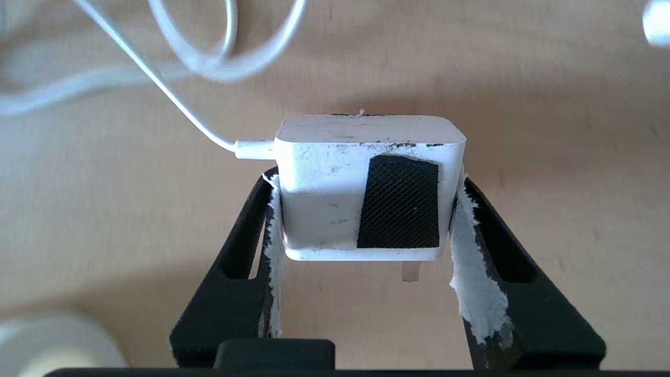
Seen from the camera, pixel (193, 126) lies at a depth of 15.0 cm.
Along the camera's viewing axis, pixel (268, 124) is 15.3 cm out.
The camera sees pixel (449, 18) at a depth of 14.3 cm.
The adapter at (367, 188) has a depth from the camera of 10.7 cm.
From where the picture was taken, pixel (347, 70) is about 14.8 cm away.
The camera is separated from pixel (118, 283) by 18.2 cm.
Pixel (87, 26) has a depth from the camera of 13.0 cm.
